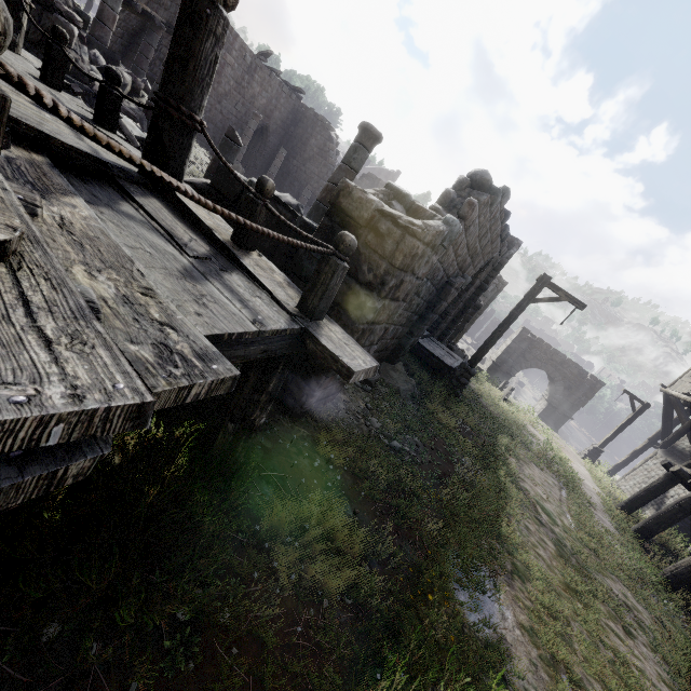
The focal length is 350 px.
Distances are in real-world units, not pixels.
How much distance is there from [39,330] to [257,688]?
8.69 feet

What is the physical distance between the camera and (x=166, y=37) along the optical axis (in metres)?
18.4

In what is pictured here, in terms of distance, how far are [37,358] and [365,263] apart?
3.94m

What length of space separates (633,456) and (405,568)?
25.3m

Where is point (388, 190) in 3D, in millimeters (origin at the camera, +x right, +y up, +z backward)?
(676, 2458, -5480)

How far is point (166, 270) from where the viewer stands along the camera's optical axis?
2.42 meters

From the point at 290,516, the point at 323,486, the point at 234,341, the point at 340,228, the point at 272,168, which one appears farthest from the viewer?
the point at 272,168

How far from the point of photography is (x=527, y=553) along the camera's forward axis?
528 cm

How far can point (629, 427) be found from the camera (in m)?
58.5

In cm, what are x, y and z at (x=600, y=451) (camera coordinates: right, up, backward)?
(1492, -621, -2019)

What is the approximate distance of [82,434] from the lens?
1.05 metres

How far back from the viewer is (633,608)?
20.4 ft

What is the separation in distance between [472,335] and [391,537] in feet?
233

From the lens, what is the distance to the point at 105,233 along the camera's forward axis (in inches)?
91.1

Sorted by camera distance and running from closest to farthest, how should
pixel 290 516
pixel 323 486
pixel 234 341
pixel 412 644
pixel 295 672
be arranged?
pixel 234 341 < pixel 295 672 < pixel 412 644 < pixel 290 516 < pixel 323 486

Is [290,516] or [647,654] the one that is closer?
[290,516]

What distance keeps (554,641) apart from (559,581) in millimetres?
1623

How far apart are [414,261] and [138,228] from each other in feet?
10.7

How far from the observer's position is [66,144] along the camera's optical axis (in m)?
2.87

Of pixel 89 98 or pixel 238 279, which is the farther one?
pixel 89 98

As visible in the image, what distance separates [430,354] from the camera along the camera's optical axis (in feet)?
44.0

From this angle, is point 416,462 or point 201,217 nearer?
point 201,217

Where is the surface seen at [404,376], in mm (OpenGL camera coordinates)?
(1582, -827, -9289)
